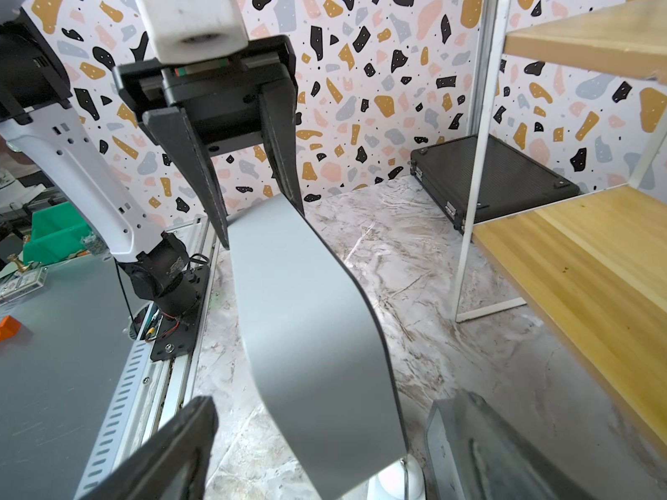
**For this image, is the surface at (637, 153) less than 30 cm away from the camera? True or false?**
false

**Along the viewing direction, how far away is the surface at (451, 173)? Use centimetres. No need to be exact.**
The surface at (451, 173) sits about 61 cm away.

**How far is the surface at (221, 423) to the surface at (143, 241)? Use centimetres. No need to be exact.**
The distance is about 27 cm.

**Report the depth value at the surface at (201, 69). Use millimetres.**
It's roughly 154 mm from the lens.

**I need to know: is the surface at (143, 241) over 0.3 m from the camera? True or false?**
true

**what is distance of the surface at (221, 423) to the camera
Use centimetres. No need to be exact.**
Looks like 38 cm.

